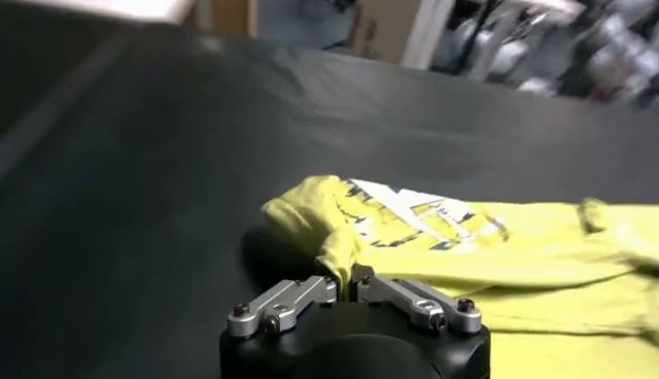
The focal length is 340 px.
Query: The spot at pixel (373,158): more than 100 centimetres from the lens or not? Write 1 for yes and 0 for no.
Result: 0
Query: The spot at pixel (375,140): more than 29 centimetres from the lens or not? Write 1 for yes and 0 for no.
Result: 1
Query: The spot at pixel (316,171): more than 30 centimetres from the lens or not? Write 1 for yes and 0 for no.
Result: 1
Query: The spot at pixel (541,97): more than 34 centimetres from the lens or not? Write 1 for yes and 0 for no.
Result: 1
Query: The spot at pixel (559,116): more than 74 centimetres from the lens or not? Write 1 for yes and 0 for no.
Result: 0
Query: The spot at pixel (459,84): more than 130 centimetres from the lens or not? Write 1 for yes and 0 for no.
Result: 0
